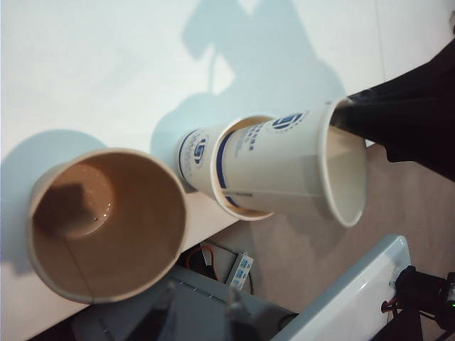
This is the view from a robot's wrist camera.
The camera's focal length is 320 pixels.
- Looking at the image, does the brown cup sit to the right of the end effector? Answer in JSON.
- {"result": false}
- How far in front of the end effector tip, along its axis, is the brown cup in millimetres? Answer in JSON.
- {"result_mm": 123}
